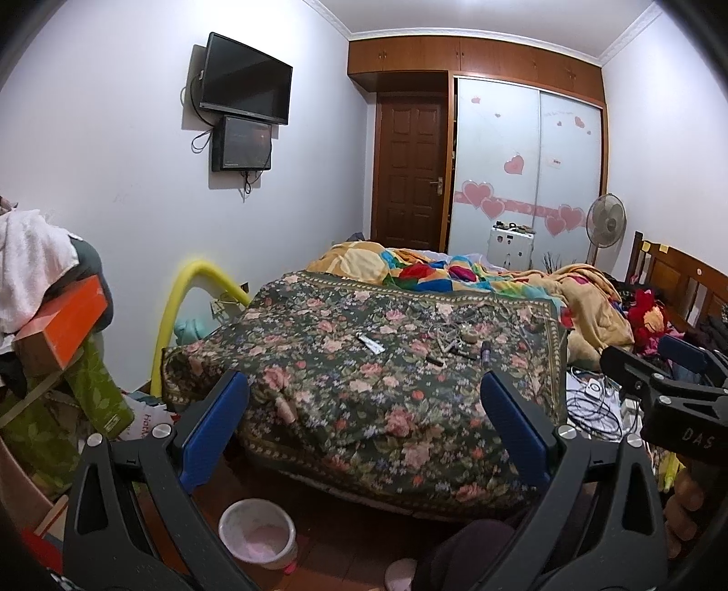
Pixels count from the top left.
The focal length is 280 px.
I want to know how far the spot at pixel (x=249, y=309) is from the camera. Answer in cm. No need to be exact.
Depth: 84 centimeters.
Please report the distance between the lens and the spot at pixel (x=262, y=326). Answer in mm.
Roughly 707 millimeters from the viewpoint.
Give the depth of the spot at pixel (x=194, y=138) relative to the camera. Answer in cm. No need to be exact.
Depth: 96 centimeters.
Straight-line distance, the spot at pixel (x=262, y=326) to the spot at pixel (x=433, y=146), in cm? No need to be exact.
Roughly 276 centimeters.
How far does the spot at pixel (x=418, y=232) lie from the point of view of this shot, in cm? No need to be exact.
304 centimeters or so.
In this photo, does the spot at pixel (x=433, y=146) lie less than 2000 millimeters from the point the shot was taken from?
Nope.
